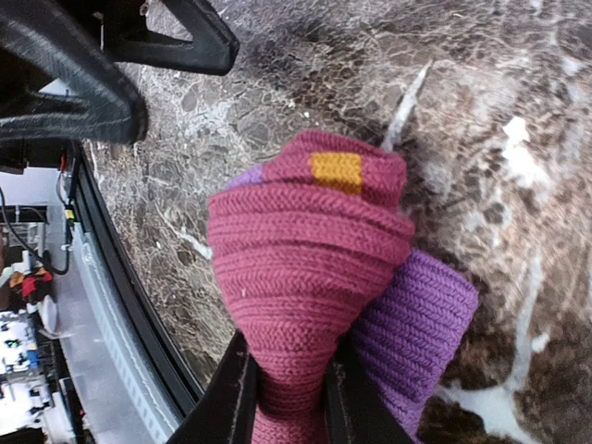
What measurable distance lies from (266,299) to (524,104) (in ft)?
0.259

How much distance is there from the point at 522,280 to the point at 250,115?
4.50 inches

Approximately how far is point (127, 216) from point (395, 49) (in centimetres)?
21.2

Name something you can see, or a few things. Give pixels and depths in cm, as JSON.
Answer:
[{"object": "sock", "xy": [309, 250], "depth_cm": 6.2}]

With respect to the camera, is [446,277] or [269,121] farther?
[269,121]

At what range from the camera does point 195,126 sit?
155 millimetres

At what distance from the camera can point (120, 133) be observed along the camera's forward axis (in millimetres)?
70

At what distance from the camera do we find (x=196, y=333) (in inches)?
6.19

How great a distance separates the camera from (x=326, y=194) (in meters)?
0.064

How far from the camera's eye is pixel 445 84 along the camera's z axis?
0.247ft

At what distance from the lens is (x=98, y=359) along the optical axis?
30.1 cm

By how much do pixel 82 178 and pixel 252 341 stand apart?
37.1 centimetres

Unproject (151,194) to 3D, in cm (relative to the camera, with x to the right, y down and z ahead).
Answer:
(-8.7, -1.8, 19.0)

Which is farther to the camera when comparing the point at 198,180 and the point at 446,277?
the point at 198,180

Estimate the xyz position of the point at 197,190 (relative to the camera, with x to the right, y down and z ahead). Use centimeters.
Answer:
(-4.4, -1.6, 15.3)

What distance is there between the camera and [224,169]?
138mm

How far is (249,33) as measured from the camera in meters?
0.128
